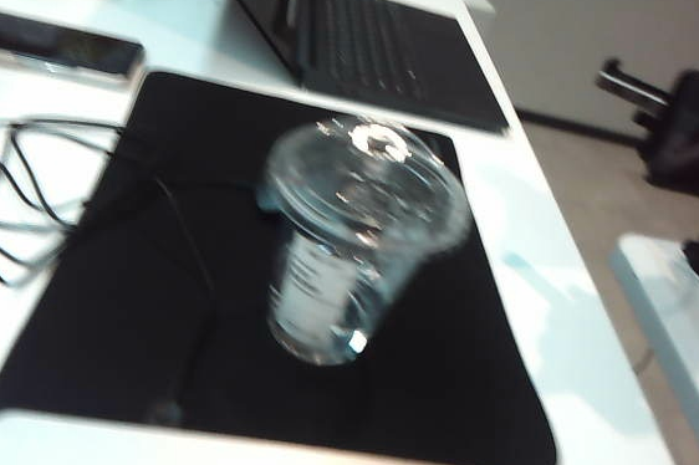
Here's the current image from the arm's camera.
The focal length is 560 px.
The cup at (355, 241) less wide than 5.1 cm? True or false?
False
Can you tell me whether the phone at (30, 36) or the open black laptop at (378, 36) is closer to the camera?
The phone
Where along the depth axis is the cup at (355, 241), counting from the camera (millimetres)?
231 mm
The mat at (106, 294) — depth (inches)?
12.0 in
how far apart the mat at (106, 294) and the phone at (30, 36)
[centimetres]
28.8 cm
